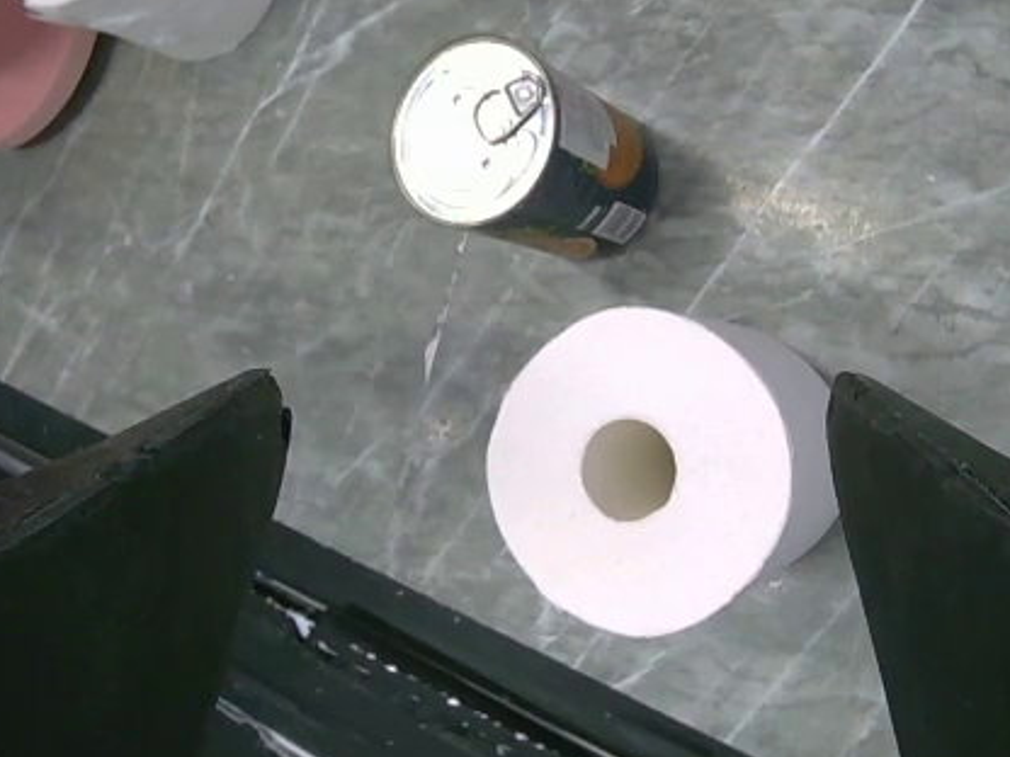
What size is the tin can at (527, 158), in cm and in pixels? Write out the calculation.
Actual size ≈ 12.0 cm
Edge pixels: (404, 97), (647, 218)
Size in the image = √((647 - 404)² + (218 - 97)²) = 271 px
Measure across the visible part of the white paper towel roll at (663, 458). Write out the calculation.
Actual size ≈ 10.3 cm
Edge pixels: (576, 326), (747, 586)
Size in the image = √((747 - 576)² + (586 - 326)²) = 311 px
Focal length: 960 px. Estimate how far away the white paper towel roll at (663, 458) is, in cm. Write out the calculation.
Distance = focal length · actual size / size in the image = 960 · 10.3 / 311 = 31.8 cm
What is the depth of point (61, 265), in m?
0.619
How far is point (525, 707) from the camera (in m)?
0.446
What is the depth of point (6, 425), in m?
0.631
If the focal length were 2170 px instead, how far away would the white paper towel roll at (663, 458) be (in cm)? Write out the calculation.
Distance = focal length · actual size / size in the image = 2170 · 10.3 / 311 = 71.9 cm
